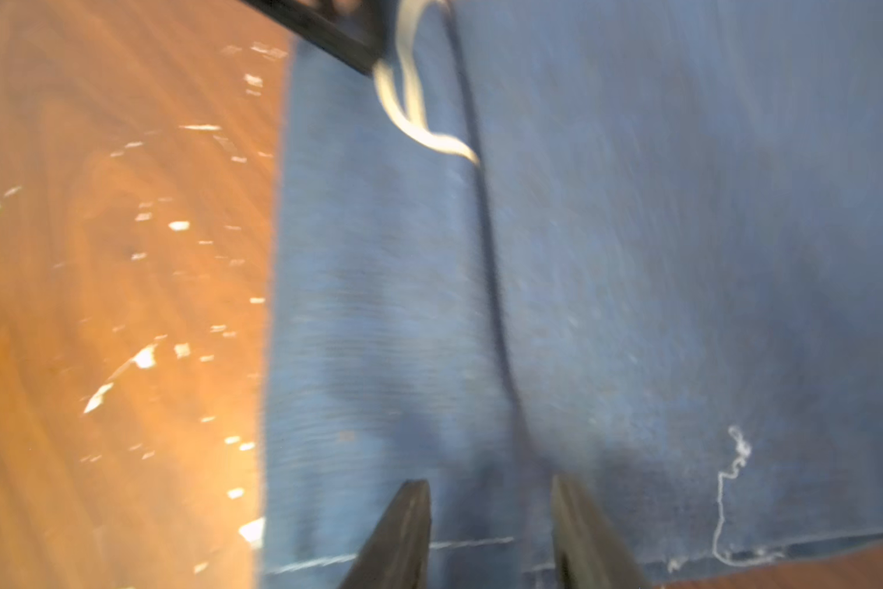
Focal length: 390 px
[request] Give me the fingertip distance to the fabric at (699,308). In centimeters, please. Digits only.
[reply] 9.8
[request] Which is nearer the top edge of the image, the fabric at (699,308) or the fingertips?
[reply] the fabric at (699,308)
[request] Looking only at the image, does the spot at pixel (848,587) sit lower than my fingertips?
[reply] yes
